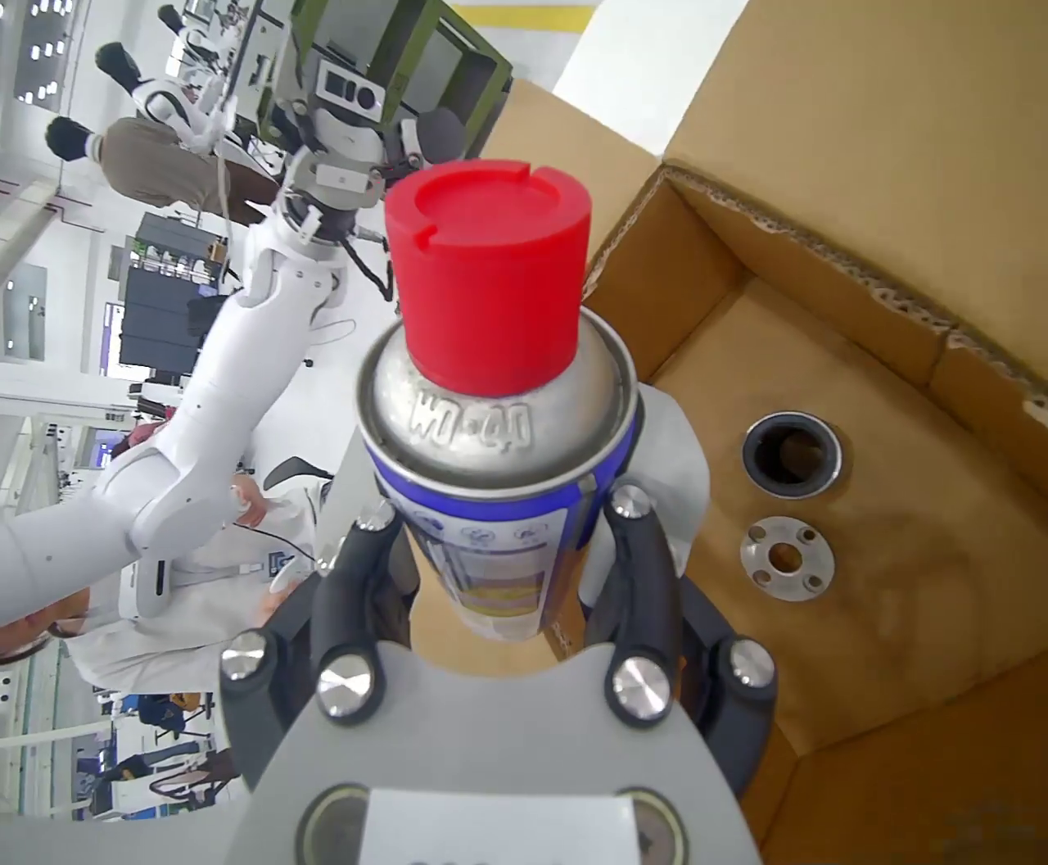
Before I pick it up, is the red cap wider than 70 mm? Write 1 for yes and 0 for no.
0
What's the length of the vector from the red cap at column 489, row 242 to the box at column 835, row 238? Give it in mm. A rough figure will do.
154 mm
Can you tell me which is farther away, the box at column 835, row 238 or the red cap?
The box
